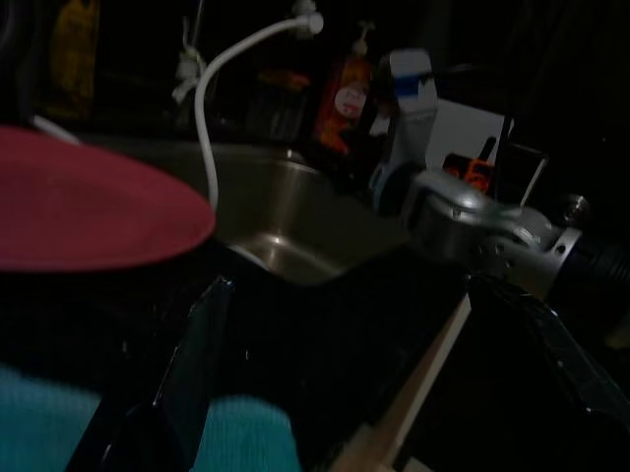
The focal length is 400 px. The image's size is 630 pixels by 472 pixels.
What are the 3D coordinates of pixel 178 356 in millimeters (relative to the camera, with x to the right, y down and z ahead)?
(-26, 22, 72)

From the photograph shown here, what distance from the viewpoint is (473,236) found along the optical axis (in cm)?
26.7

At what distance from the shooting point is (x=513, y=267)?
0.814 ft

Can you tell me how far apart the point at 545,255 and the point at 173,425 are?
0.754 feet

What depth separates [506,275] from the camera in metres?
0.253

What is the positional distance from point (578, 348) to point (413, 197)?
0.232m

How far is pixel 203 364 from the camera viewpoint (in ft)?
0.272

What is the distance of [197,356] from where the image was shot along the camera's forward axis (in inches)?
3.15

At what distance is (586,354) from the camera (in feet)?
0.237

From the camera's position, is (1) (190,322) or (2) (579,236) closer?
(1) (190,322)

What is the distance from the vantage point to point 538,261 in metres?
0.235

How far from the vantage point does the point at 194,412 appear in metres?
0.076

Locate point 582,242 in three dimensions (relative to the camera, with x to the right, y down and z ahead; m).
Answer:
(0.151, 0.005, 0.230)

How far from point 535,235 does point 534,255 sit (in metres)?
0.012

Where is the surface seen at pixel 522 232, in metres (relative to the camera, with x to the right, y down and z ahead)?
(0.122, -0.001, 0.244)

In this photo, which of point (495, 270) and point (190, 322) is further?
point (495, 270)

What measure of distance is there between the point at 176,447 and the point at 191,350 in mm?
17

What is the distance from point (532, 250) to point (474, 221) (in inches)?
1.58

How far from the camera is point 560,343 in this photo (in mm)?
73
